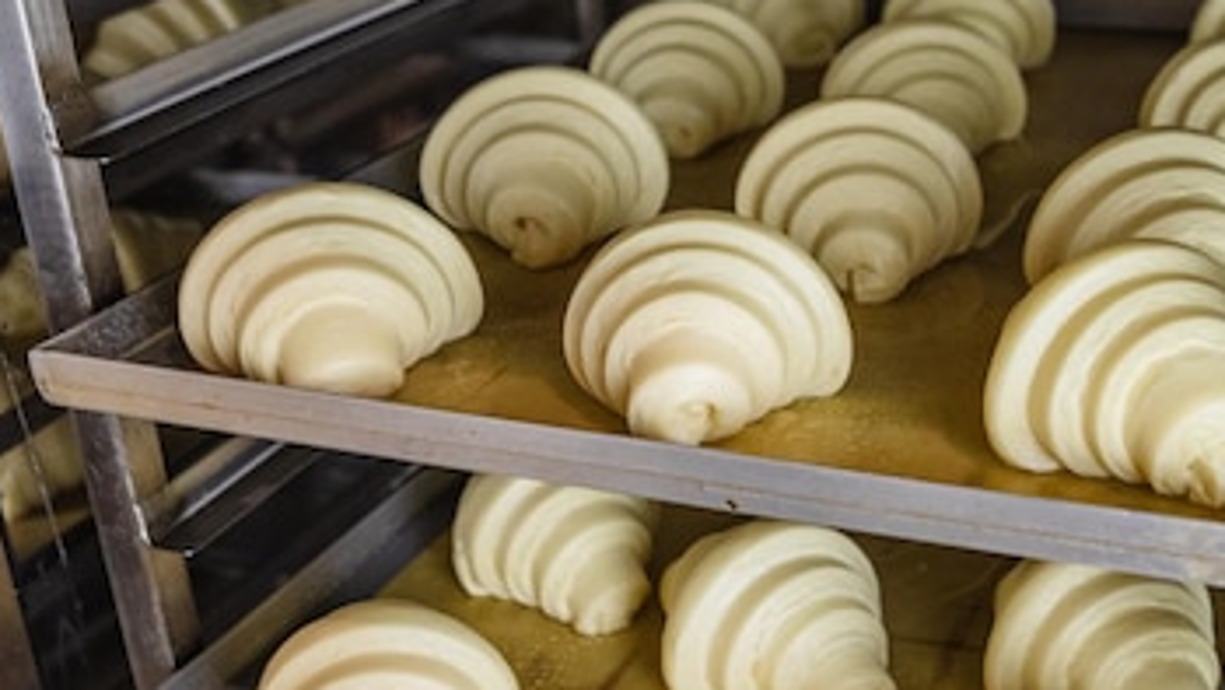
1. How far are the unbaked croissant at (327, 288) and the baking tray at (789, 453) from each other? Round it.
17 centimeters
